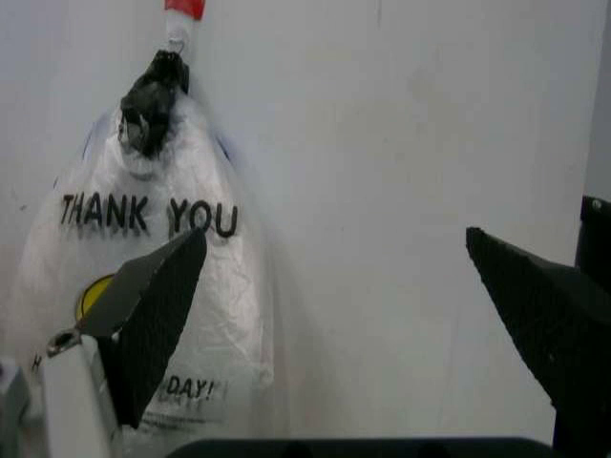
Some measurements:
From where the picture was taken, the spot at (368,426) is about 15.3 inches away.
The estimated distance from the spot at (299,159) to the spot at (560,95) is 12.1 inches.
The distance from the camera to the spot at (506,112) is 14.2 inches.
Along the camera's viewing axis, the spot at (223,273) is 13.7 inches out.
